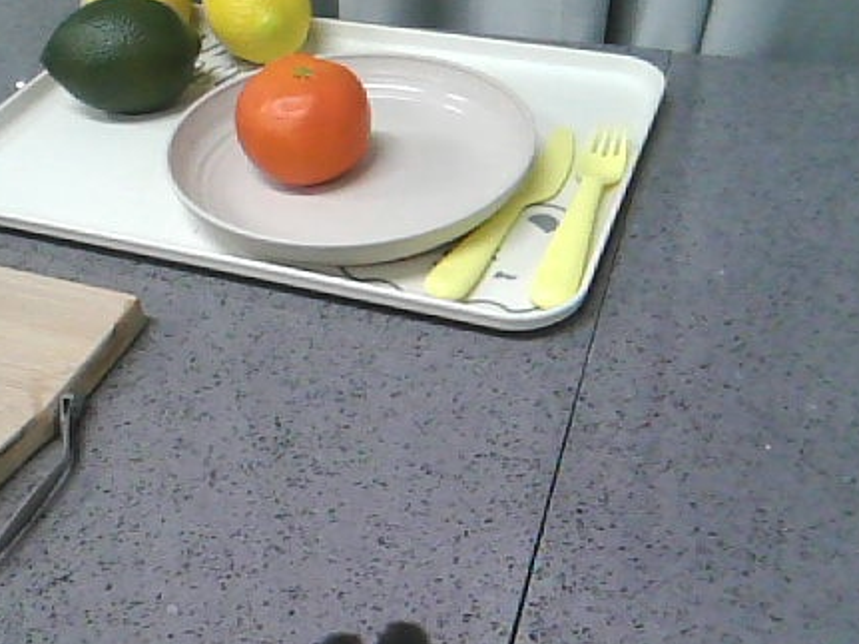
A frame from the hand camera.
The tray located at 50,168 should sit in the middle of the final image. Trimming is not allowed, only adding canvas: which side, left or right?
left
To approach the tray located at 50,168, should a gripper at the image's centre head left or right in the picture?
left
